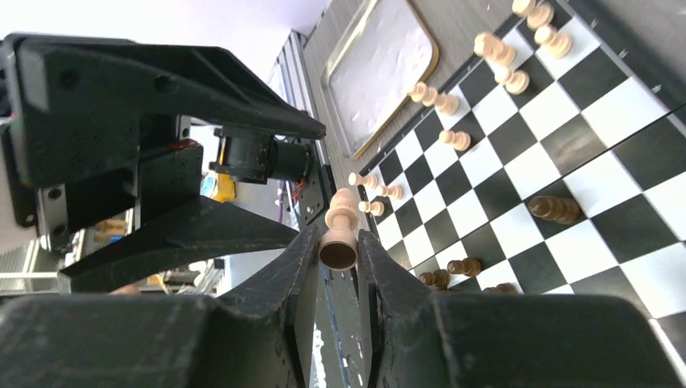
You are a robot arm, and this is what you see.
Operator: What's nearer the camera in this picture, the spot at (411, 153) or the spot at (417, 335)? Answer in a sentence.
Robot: For the spot at (411, 153) versus the spot at (417, 335), closer to the camera is the spot at (417, 335).
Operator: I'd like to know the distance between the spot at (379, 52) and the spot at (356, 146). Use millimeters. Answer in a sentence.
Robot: The real-world distance between the spot at (379, 52) and the spot at (356, 146) is approximately 125 millimetres.
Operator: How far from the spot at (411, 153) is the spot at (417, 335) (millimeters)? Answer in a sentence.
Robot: The real-world distance between the spot at (417, 335) and the spot at (411, 153) is approximately 328 millimetres.
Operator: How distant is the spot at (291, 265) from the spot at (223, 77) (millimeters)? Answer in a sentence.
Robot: The direct distance between the spot at (223, 77) and the spot at (291, 265) works out to 123 millimetres.
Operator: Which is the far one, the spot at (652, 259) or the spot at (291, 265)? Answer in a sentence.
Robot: For the spot at (652, 259) versus the spot at (291, 265), the deeper object is the spot at (652, 259).
